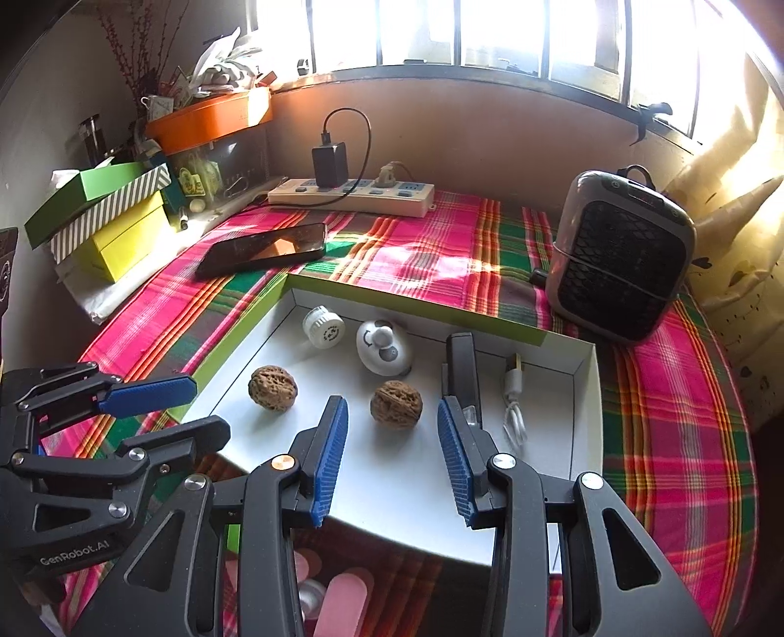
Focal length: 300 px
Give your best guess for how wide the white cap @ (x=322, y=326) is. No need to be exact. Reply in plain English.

The white cap @ (x=322, y=326) has a width of 3 cm.

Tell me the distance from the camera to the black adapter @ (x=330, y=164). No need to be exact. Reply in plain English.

The distance from the camera to the black adapter @ (x=330, y=164) is 38 cm.

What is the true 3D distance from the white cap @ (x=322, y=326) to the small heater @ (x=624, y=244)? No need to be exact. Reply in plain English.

The straight-line distance between the white cap @ (x=322, y=326) and the small heater @ (x=624, y=244) is 23 cm.

